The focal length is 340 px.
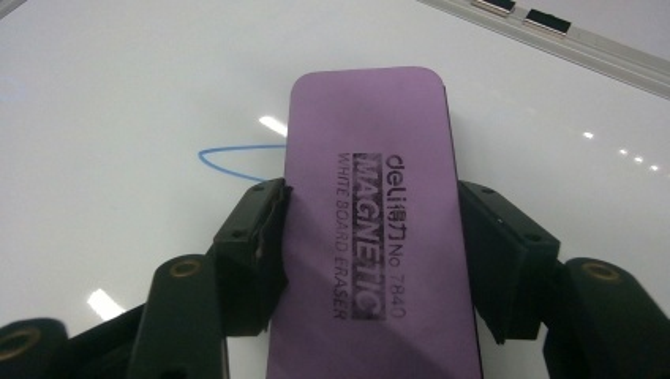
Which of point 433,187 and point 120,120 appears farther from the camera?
point 120,120

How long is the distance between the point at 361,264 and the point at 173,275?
4.2 centimetres

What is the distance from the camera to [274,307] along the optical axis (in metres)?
0.081

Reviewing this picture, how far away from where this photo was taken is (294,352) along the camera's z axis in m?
0.079

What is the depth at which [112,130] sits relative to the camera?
0.147m

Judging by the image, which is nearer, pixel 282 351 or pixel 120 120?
pixel 282 351

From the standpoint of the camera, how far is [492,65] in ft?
0.481

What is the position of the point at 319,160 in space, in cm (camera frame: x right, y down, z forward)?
(-0.4, -0.8, 9.4)

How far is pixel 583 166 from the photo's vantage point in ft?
0.416

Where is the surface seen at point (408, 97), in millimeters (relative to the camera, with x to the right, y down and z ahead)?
(21, -26, 96)

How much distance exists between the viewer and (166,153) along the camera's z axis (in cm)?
14.1

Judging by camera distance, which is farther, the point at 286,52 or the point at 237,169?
the point at 286,52

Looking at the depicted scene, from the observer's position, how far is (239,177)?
0.134m

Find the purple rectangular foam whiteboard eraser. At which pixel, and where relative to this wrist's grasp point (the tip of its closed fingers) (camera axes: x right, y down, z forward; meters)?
(372,213), offset (0.001, 0.000, -0.025)

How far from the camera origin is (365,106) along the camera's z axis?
9.6cm

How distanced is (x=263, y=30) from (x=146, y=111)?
0.065 meters

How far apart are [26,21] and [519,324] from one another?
25.3 cm

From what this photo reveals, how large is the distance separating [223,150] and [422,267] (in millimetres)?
94
